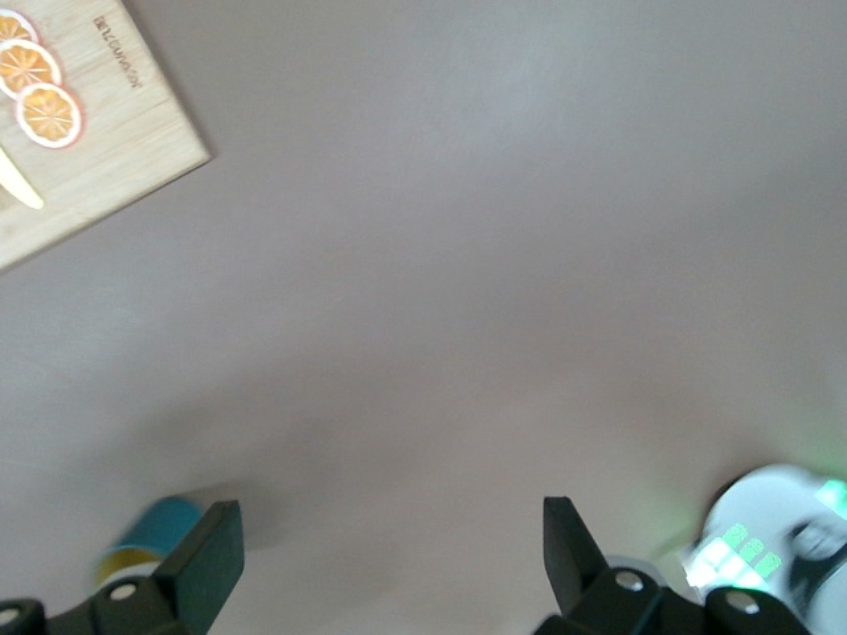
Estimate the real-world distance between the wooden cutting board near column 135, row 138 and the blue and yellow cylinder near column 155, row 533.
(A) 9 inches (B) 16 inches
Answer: (B)
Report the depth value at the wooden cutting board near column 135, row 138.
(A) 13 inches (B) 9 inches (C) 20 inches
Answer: (C)
